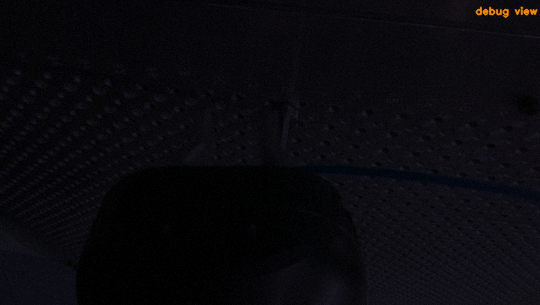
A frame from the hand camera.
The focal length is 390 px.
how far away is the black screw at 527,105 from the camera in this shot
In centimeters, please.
20.2
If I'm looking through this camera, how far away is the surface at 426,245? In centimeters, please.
41.2
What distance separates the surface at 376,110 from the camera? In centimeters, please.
23.0
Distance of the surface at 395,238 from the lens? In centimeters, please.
40.7
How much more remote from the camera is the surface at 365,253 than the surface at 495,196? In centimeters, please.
16.5
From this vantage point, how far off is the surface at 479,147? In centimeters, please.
24.8
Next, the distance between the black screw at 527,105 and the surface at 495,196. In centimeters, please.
12.0
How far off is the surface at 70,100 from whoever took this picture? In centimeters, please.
26.7
